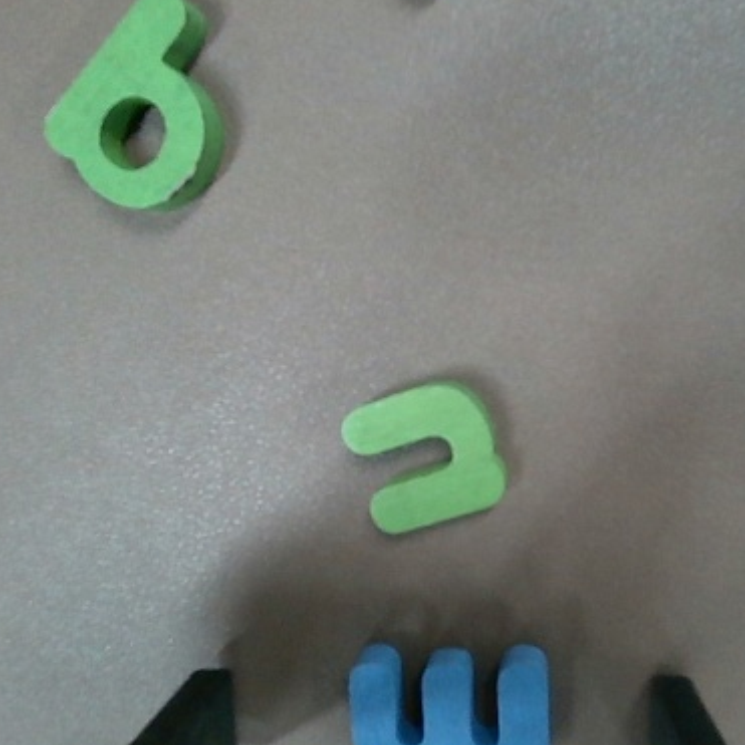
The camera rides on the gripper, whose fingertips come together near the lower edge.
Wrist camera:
distance, fingertips to the small green letter located at (135, 75) - 13.4cm
